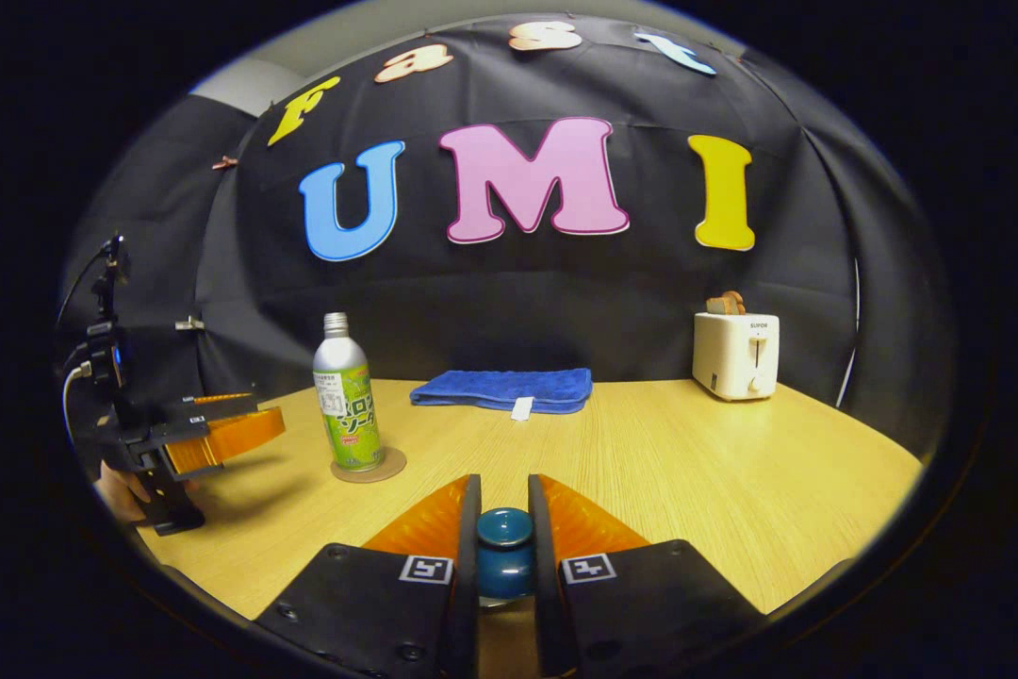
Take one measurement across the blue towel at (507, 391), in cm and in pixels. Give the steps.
Physical size ~ 35.6 cm
Edge pixels: (411, 393), (590, 391)
Size in the image = sqrt((590 - 411)**2 + (393 - 391)**2) = 179 px
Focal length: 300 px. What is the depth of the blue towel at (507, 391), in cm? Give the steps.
Distance from the camera = focal length * physical size / size in the image = 300 * 35.6 / 179 = 59.7 cm
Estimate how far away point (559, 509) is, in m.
0.10
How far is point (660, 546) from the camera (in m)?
0.06
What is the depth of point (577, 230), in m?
0.56
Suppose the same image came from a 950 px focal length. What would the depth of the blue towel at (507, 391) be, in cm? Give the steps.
Distance from the camera = focal length * physical size / size in the image = 950 * 35.6 / 179 = 188.9 cm
